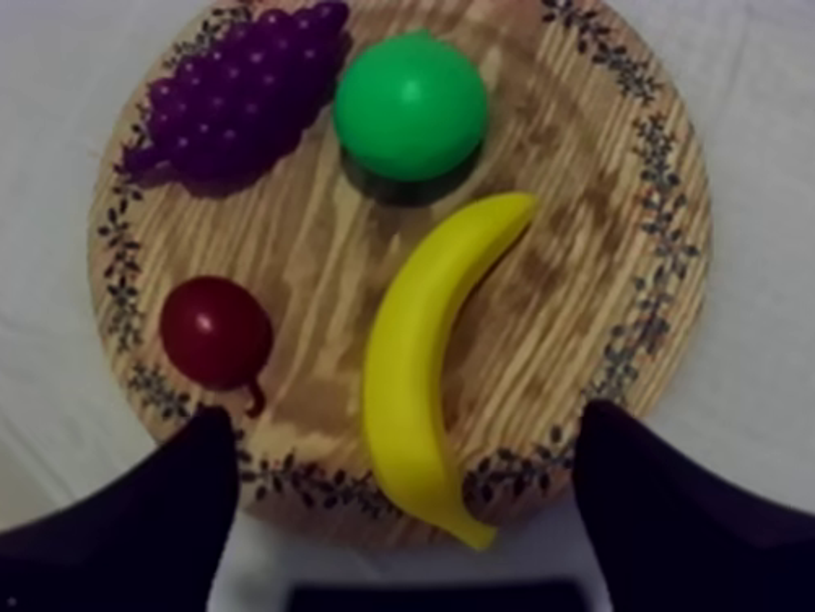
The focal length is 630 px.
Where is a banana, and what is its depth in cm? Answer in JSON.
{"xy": [415, 467], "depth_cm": 26.0}
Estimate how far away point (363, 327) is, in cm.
31.3
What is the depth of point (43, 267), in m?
0.358
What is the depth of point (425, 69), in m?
0.269
